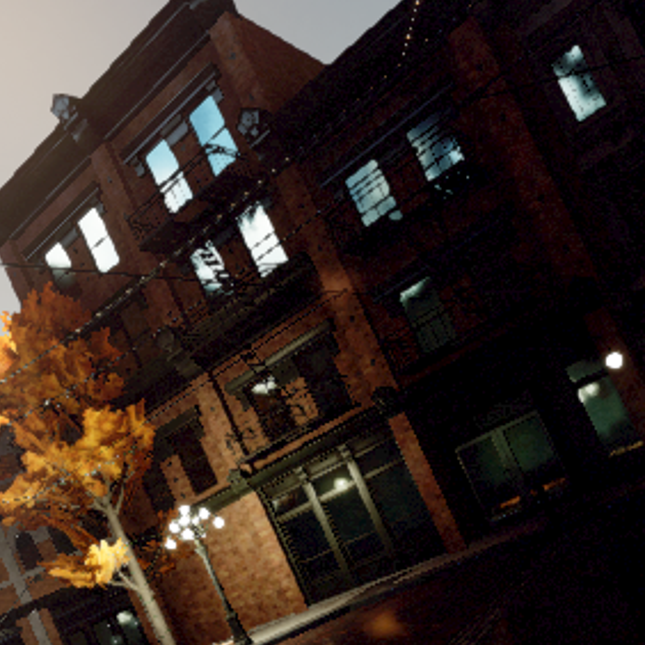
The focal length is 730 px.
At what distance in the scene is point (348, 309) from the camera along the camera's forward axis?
17862mm

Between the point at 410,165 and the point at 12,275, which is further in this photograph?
the point at 12,275

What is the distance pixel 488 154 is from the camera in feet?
53.8

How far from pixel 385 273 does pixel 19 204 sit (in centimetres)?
1259

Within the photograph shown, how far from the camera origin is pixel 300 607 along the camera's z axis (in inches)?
727

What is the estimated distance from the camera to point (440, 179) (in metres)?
15.6

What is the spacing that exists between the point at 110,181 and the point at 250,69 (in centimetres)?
530

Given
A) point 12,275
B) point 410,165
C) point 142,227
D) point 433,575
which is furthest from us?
point 12,275

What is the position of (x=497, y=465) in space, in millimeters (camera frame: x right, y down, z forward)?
(4203, 3445, 16960)

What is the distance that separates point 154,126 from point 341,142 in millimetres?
5697

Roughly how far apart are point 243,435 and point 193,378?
6.95 ft

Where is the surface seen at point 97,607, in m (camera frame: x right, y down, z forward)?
(-6.67, 8.45, 20.79)

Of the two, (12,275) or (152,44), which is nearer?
(152,44)

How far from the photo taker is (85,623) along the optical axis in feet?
67.5

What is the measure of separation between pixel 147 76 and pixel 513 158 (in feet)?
34.4

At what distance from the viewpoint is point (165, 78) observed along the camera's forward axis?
20884mm

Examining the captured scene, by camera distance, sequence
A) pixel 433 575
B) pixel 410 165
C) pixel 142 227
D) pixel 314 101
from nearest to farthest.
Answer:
pixel 433 575, pixel 410 165, pixel 314 101, pixel 142 227

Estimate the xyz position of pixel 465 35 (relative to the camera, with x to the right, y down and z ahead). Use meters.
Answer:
(3.00, -5.64, 16.46)

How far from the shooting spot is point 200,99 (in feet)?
67.6

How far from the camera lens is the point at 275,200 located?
19.3 m

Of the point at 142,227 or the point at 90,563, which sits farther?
the point at 142,227

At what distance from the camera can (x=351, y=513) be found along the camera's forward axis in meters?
18.0

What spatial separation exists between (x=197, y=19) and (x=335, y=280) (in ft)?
23.6
